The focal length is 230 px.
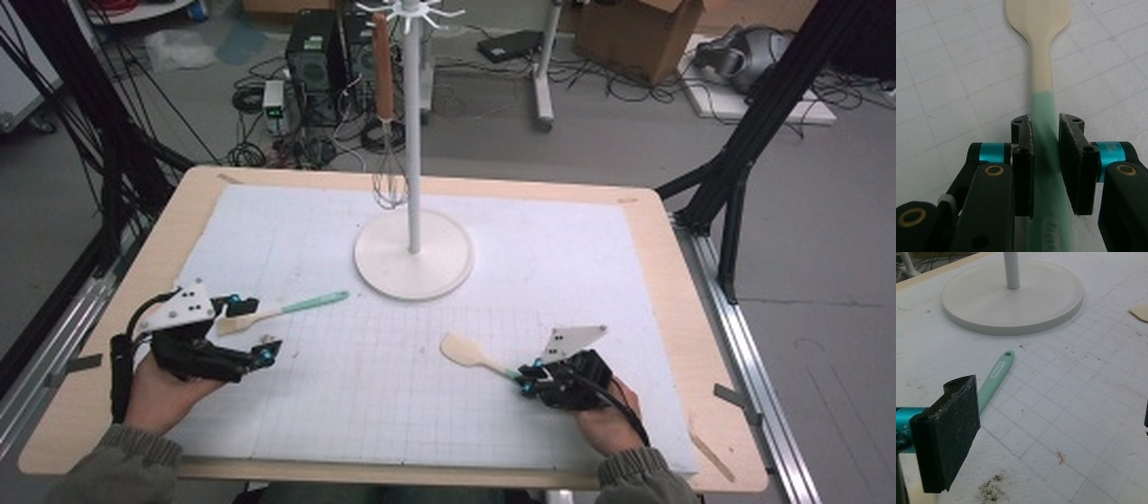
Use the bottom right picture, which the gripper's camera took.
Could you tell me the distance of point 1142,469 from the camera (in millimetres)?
163

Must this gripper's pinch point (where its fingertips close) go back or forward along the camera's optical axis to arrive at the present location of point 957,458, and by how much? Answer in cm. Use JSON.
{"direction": "back", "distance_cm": 3.1}

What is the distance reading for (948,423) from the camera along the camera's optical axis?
7.6 centimetres

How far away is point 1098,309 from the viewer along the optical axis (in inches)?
12.24

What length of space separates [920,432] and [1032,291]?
30.2 centimetres

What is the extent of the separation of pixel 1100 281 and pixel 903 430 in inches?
14.86

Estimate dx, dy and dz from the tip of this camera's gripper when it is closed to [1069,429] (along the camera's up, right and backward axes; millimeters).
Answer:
(-37, 22, -77)

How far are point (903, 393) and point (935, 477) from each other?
7.18 inches

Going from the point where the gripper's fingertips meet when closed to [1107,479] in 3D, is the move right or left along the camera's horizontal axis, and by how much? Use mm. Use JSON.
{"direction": "right", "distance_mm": 44}

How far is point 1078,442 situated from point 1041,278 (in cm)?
27.1

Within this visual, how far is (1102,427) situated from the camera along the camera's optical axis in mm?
190

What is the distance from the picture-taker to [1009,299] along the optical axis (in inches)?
12.49

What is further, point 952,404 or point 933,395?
point 933,395

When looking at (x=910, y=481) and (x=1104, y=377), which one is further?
(x=1104, y=377)

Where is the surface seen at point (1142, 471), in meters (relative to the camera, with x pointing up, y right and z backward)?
(-0.069, 0.090, -0.163)

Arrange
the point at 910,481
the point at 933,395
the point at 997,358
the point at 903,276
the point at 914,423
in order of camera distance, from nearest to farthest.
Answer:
the point at 914,423 < the point at 910,481 < the point at 933,395 < the point at 997,358 < the point at 903,276

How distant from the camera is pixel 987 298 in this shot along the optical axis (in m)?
0.322

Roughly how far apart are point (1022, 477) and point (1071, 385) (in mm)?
99

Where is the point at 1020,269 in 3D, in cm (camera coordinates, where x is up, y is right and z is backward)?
(18.2, -0.2, -38.1)

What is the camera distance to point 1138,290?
0.342 metres

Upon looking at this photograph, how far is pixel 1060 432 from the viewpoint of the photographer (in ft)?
0.618

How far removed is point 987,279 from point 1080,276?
155 millimetres

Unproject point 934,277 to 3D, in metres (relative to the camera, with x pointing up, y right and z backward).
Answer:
(0.171, -0.149, -0.400)

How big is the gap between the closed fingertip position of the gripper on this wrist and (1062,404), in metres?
0.098

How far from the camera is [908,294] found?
0.363 metres

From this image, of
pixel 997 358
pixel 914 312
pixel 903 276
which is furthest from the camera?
pixel 903 276
